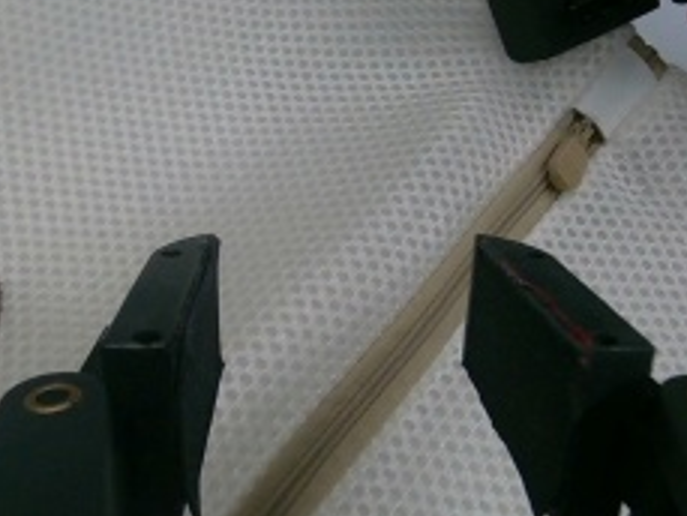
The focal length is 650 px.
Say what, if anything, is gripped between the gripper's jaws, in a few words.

Nothing

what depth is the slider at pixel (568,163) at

20.4cm

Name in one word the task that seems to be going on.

Zipping

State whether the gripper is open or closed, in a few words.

The gripper is open.

